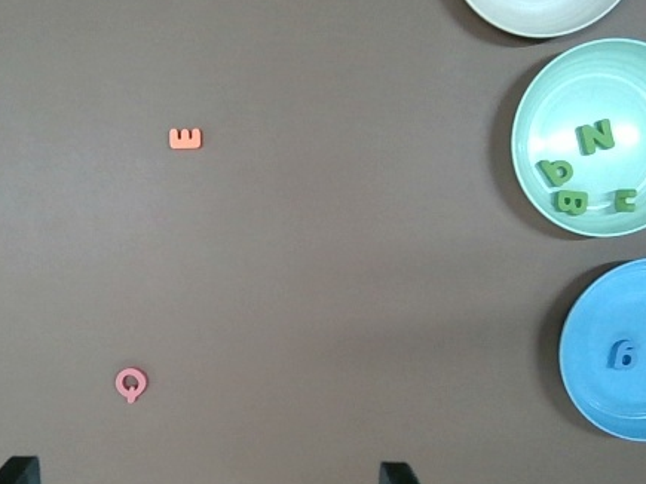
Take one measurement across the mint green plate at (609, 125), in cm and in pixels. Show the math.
True size ≈ 19.7 cm
Edge pixels: (610, 39), (610, 235)
Size in pixels = 235 − 39 = 196 px
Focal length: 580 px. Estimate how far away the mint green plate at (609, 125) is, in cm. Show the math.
Distance from the camera = focal length × true size / size in pixels = 580 × 19.7 / 196 = 58.3 cm
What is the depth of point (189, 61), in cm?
60.4
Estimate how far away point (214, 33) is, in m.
0.601
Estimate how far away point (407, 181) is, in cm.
61.1
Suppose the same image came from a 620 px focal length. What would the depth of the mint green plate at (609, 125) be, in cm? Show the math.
Distance from the camera = focal length × true size / size in pixels = 620 × 19.7 / 196 = 62.3 cm
